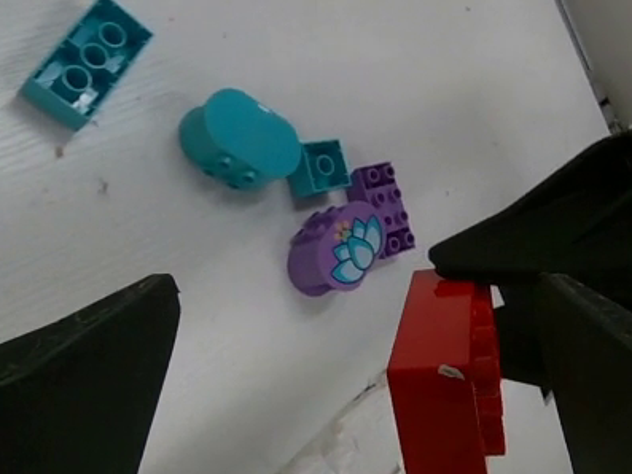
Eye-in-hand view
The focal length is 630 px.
Prompt: If the camera photo were rotated 360 degrees, which side of the teal rectangular studded plastic brick seen at column 80, row 73 would the purple studded brick seen at column 374, row 185 appear on: left or right?
Response: Right.

Prompt: A tight bounding box around the purple studded brick seen at column 374, row 185 must grow to also include the teal rectangular studded plastic brick seen at column 80, row 73. Which side edge has to be pushed outward, the right or left one?
Response: Left.

